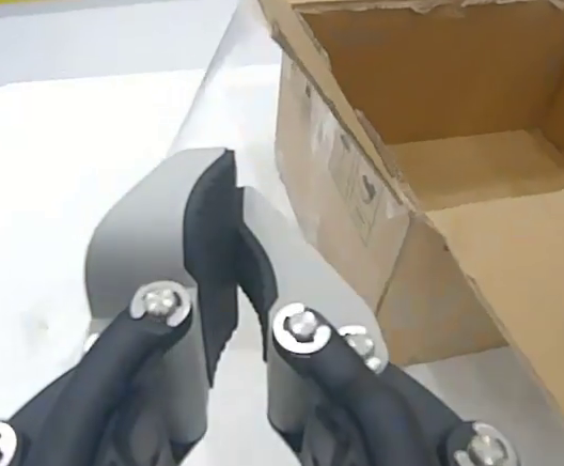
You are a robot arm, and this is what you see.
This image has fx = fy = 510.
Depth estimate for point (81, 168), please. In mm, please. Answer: about 489 mm
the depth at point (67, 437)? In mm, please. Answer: about 70 mm
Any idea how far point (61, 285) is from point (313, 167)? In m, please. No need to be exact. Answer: about 0.22 m
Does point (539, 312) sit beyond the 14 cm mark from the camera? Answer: yep
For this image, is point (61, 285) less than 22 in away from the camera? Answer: yep
